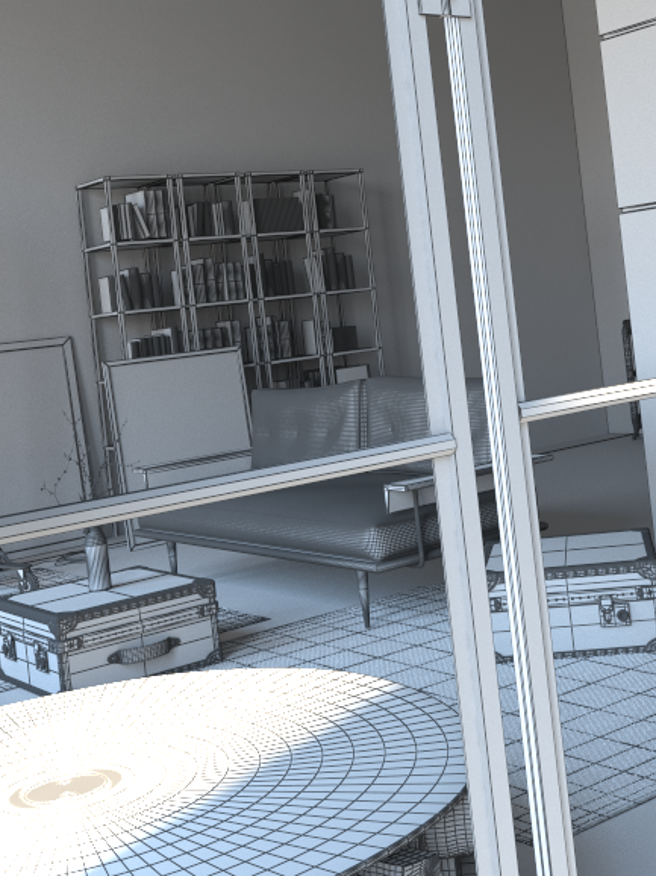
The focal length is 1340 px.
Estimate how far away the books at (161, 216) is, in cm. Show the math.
Opposite edges: (158, 188), (162, 237)
Physical span: about 31.3 cm
Apparent span = sqrt((162 - 158)^2 + (237 - 188)^2) = 49 px
Depth = focal length * physical span / apparent span = 1340 * 31.3 / 49 = 856.0 cm
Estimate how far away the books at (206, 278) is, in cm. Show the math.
Opposite edges: (202, 259), (207, 302)
Physical span: about 28.9 cm
Apparent span = sqrt((207 - 202)^2 + (302 - 259)^2) = 43 px
Depth = focal length * physical span / apparent span = 1340 * 28.9 / 43 = 900.6 cm
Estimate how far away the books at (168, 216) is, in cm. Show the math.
Opposite edges: (168, 191), (169, 237)
Physical span: about 30.2 cm
Apparent span = sqrt((169 - 168)^2 + (237 - 191)^2) = 46 px
Depth = focal length * physical span / apparent span = 1340 * 30.2 / 46 = 879.7 cm
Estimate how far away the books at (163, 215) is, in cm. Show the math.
Opposite edges: (161, 188), (166, 237)
Physical span: about 31.8 cm
Apparent span = sqrt((166 - 161)^2 + (237 - 188)^2) = 49 px
Depth = focal length * physical span / apparent span = 1340 * 31.8 / 49 = 869.6 cm
